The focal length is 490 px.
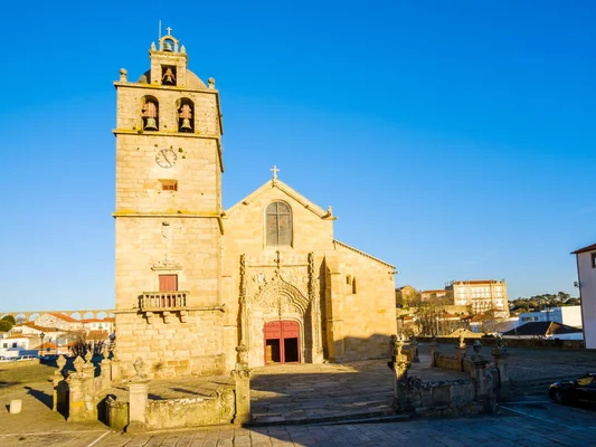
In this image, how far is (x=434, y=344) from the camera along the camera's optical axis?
2709 cm

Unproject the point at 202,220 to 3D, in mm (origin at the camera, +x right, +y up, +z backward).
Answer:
(-5031, 145, -26055)

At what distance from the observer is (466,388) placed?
51.7 feet

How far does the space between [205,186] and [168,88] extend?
5.64 meters

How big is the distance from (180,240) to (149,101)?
797 cm

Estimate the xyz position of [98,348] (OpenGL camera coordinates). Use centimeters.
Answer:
(-2545, -1595, -6322)

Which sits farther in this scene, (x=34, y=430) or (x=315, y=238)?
(x=315, y=238)

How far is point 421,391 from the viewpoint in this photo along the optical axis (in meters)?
15.3

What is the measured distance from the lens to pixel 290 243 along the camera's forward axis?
3100cm

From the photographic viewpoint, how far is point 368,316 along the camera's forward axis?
31.0m

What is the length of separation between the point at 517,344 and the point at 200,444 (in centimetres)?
3295

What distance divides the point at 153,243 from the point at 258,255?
7.05 meters

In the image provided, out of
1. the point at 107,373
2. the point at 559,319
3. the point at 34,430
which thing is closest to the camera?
the point at 34,430

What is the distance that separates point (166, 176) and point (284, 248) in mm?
8697

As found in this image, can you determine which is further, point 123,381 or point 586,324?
point 586,324

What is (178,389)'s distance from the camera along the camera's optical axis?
809 inches

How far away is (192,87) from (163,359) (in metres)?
14.5

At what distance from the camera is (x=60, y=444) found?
13.3 m

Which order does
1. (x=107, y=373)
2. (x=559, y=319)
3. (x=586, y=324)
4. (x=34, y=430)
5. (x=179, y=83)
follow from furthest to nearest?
(x=559, y=319) > (x=586, y=324) > (x=179, y=83) > (x=107, y=373) > (x=34, y=430)

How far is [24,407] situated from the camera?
19.5 metres

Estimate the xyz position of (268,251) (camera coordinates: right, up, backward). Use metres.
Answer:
(-1.80, -1.77, -30.43)

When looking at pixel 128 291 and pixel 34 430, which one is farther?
pixel 128 291

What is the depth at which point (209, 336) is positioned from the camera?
2504 centimetres
